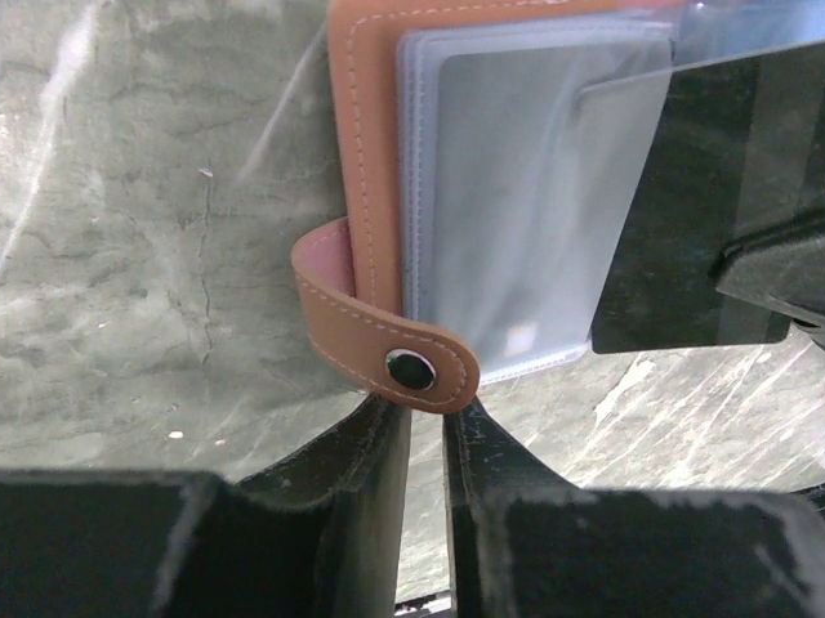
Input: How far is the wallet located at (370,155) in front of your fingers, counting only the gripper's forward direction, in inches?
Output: It's 0.3 inches.
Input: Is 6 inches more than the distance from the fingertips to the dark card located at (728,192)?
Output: yes
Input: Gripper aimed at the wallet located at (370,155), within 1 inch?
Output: no
